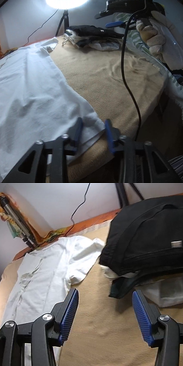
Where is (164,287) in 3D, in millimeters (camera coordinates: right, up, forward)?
(115, -24, 187)

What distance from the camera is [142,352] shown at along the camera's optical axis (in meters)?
0.165

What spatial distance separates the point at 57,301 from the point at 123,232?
0.224 meters

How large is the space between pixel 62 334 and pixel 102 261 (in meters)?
0.176

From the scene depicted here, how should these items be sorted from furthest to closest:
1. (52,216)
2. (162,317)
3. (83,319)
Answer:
(52,216), (83,319), (162,317)

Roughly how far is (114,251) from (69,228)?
15.90 inches

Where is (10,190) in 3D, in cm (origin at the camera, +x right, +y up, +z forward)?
(-38.4, 36.3, 42.8)

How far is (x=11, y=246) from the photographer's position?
2.521ft

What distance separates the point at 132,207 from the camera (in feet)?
0.830

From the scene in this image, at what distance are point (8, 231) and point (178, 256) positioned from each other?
2.720 ft

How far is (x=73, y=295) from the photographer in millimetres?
105

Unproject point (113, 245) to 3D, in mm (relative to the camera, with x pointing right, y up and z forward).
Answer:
(38, 50, 221)

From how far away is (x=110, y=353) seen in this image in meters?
0.190

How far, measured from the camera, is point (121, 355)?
0.587 ft

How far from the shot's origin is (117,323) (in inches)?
8.48

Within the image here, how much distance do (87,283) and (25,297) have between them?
0.227 metres

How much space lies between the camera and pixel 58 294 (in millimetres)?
335

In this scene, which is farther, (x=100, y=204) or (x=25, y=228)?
(x=25, y=228)

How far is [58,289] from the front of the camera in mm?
344

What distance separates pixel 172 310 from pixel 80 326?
170mm

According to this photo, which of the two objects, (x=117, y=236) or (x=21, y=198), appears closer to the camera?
(x=117, y=236)

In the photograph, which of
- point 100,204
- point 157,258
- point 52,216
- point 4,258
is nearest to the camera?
point 157,258

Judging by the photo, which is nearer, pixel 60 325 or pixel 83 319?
pixel 60 325
